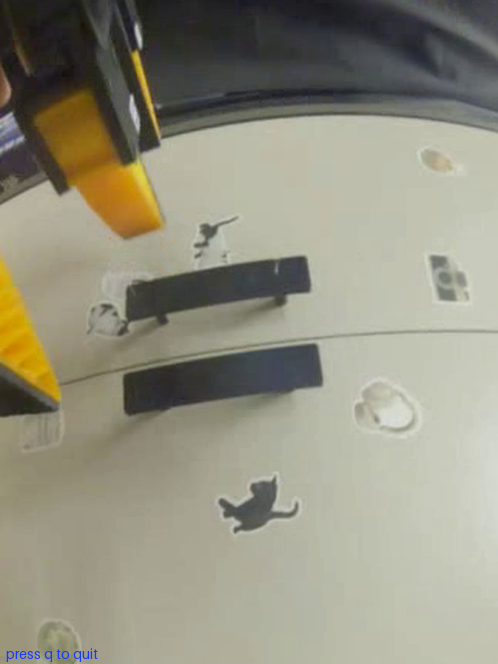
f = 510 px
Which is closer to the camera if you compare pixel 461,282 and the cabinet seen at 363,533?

cabinet seen at 363,533

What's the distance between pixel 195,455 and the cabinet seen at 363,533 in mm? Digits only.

138

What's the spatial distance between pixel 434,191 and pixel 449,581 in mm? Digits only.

332

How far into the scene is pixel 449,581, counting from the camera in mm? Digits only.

270

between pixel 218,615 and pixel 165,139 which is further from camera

pixel 165,139

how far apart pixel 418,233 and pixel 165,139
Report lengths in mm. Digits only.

274

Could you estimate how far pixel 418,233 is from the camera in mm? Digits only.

393

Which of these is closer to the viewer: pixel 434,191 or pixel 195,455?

pixel 195,455

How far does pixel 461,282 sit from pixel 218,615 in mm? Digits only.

330

